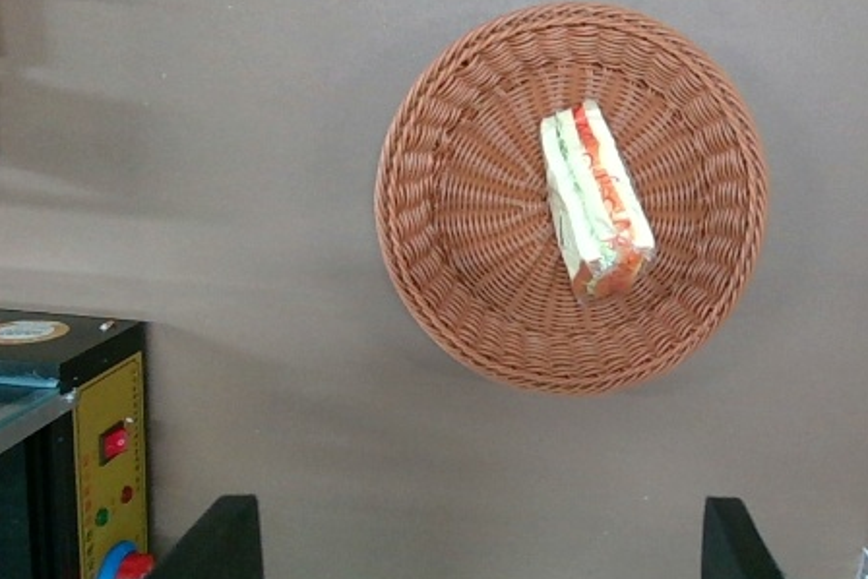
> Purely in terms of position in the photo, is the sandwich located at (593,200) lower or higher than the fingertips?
Higher.
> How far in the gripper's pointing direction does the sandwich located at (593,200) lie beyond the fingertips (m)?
0.360 metres.
